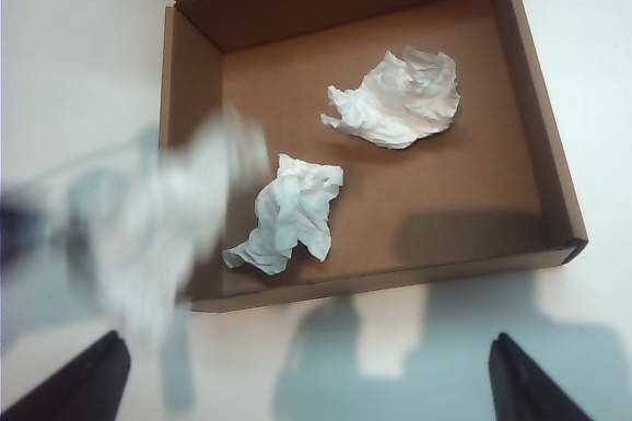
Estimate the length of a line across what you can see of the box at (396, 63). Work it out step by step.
Real size ≈ 20.1 cm
Opposite edges: (161, 120), (530, 31)
Size in pixels = sqrt((530 - 161)^2 + (120 - 31)^2) = 380 px
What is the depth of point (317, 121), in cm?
32.4
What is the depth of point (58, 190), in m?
0.366
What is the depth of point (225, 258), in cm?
29.8
